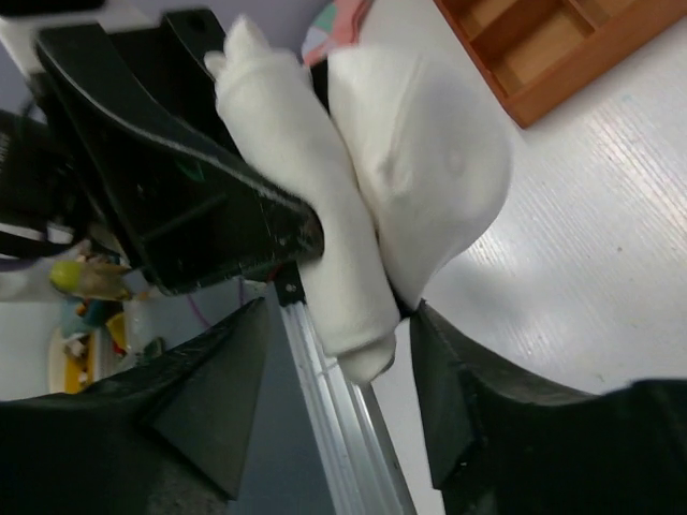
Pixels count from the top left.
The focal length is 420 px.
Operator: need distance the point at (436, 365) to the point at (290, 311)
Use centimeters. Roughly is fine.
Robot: 49 centimetres
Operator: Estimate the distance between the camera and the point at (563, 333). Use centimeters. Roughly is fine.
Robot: 35 centimetres
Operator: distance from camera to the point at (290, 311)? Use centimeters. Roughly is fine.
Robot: 58 centimetres
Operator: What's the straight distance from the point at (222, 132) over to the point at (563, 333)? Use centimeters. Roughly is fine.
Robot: 32 centimetres
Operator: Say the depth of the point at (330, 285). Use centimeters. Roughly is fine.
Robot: 11 centimetres
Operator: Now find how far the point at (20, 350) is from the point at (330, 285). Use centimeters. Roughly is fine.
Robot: 199 centimetres
